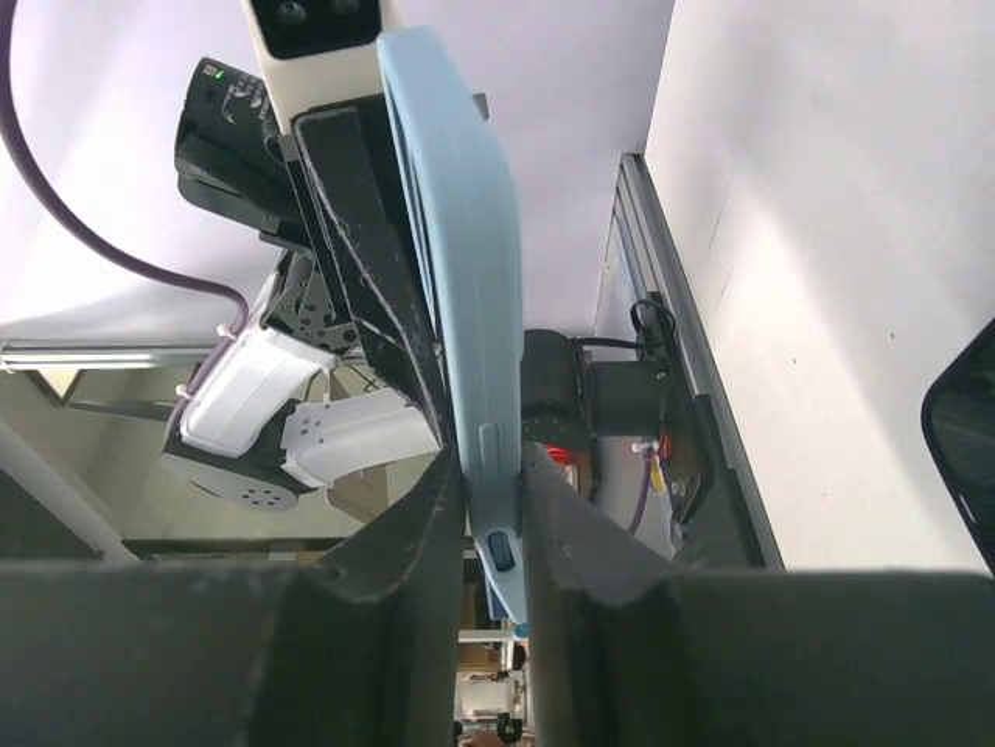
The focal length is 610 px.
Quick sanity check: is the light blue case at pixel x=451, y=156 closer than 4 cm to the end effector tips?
Nope
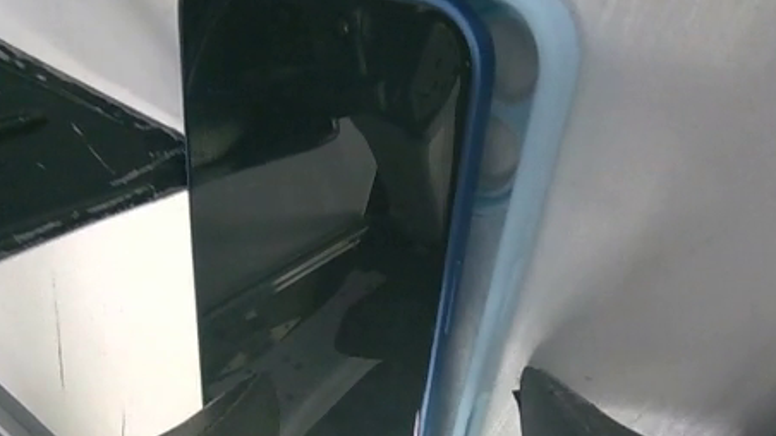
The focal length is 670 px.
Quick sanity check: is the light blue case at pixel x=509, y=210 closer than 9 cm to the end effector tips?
Yep
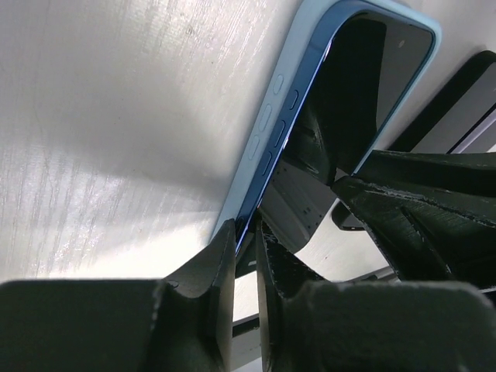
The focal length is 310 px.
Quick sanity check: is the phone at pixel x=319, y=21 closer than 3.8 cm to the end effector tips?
Nope
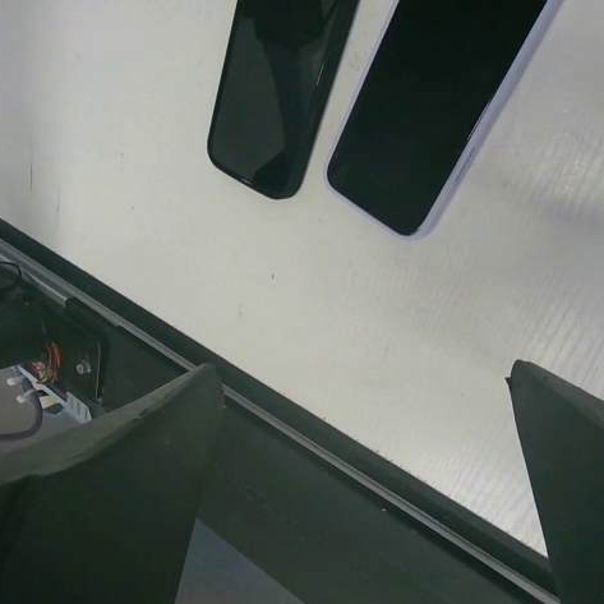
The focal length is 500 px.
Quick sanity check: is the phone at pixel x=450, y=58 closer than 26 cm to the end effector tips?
Yep
